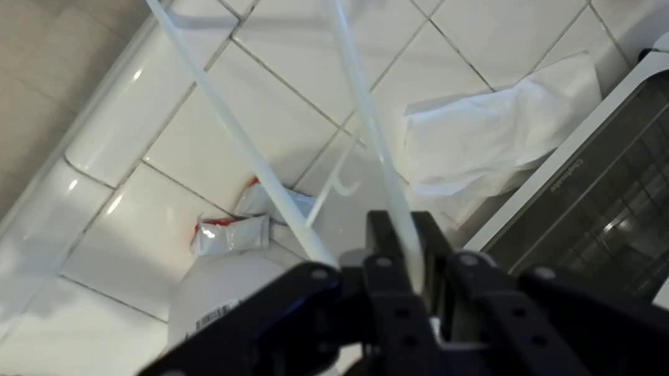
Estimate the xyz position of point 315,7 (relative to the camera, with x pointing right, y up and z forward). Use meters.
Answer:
(-0.014, 0.133, 0.339)

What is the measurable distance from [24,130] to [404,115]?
113.2 cm

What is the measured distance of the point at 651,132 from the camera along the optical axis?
39.0cm

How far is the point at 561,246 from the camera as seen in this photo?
1.322ft

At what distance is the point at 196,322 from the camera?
1.029 feet

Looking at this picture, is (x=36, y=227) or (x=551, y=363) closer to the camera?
(x=551, y=363)

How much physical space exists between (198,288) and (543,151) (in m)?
0.333

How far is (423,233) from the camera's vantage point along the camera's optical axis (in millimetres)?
152

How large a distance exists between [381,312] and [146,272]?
32.1cm

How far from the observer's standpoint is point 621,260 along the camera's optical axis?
440mm

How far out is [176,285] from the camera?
38.3cm

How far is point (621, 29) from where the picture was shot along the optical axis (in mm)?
434

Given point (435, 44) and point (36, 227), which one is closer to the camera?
point (36, 227)

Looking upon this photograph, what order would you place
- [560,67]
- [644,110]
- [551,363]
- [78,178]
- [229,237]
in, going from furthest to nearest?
1. [560,67]
2. [644,110]
3. [229,237]
4. [78,178]
5. [551,363]

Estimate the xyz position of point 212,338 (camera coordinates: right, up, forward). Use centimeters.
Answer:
(-2.6, -3.2, 9.5)

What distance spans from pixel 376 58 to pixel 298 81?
0.066 m

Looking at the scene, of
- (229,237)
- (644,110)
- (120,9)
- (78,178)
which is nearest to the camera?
(78,178)

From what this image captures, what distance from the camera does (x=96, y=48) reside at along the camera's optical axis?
1129 mm

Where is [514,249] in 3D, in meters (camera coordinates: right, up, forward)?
(0.157, -0.053, 0.404)

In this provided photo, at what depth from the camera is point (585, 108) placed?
43.6cm

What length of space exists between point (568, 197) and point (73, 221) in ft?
1.312

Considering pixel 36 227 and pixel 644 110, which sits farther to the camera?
pixel 644 110

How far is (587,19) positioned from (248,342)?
44.5 cm
